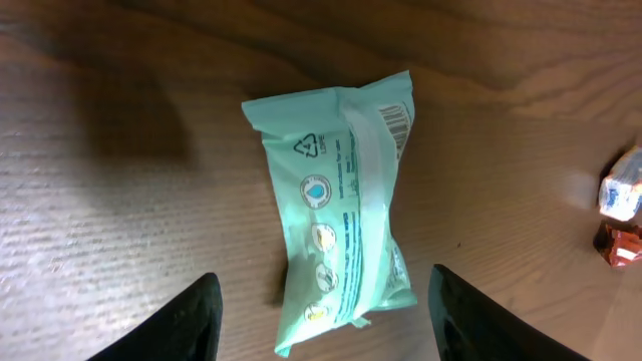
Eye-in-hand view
Say whether the mint pouch is less than 0.73 in from the pincer tips. Return JSON.

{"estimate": false}

